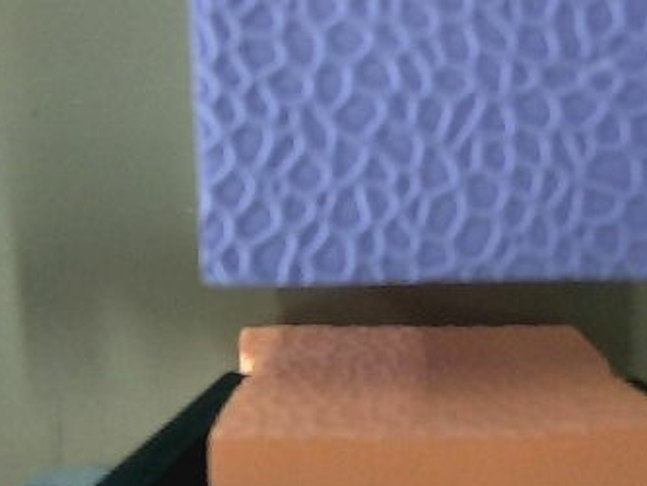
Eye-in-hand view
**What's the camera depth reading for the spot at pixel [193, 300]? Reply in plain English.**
Close to 165 mm.

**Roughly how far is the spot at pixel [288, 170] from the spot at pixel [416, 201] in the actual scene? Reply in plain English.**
Best guess: 14 mm.

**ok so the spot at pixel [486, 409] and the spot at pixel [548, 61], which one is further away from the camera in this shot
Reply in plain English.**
The spot at pixel [486, 409] is further.

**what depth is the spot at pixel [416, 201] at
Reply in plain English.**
Roughly 97 mm.

